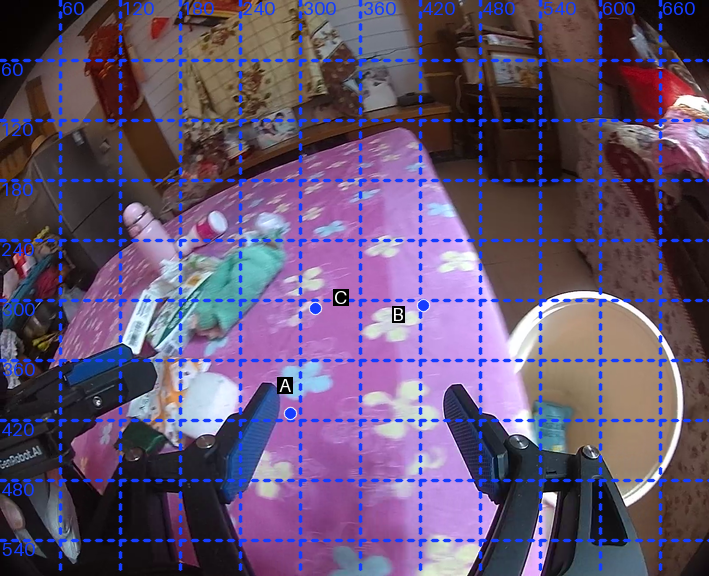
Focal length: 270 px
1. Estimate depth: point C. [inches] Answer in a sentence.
Point C is at a depth of 10.0 inches.
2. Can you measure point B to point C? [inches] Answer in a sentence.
Going straight from point B to point C covers 3.9 inches.
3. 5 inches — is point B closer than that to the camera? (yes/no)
no
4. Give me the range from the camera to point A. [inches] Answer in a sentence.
Seen from the camera, point A lies at a depth of 7.5 inches.
